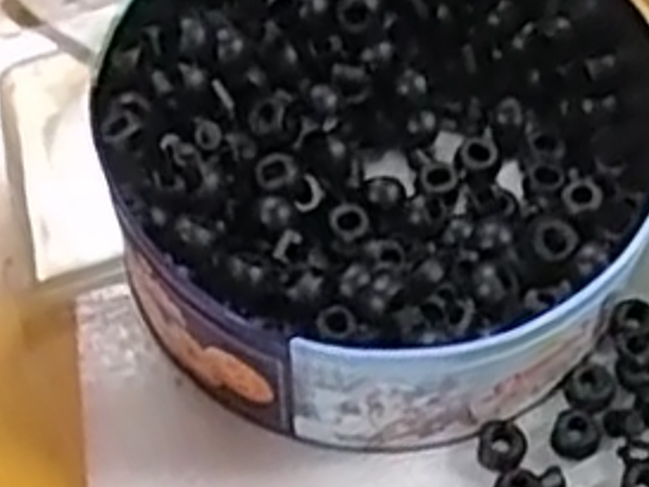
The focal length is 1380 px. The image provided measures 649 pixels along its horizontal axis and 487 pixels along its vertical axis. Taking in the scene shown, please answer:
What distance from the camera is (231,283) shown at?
0.430m

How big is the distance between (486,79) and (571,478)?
6.08 inches

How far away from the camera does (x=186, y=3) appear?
47.1cm

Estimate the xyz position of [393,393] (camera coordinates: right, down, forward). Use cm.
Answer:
(2.1, 4.6, 42.0)

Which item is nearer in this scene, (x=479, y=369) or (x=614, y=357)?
(x=479, y=369)

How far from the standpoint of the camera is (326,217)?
1.550ft

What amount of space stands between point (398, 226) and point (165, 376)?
9.6 cm

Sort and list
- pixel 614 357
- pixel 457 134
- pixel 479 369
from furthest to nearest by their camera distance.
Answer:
1. pixel 457 134
2. pixel 614 357
3. pixel 479 369

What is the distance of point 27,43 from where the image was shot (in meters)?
0.566

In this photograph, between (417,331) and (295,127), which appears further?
(295,127)

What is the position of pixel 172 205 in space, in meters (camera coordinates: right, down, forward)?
(-0.048, -0.012, 0.442)

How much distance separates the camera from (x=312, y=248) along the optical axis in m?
0.463

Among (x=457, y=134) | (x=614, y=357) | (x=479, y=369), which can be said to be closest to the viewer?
(x=479, y=369)

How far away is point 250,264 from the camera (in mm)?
429

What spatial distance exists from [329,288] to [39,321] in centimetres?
11.9

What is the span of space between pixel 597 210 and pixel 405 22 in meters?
0.106

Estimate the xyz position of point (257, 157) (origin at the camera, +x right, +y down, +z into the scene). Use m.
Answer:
(-0.022, -0.028, 0.460)

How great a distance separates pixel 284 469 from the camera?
1.506 ft

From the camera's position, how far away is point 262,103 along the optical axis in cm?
47.1

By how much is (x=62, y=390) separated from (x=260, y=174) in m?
0.106

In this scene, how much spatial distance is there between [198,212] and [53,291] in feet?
0.270

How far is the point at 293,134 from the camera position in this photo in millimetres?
463

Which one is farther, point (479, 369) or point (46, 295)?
point (46, 295)
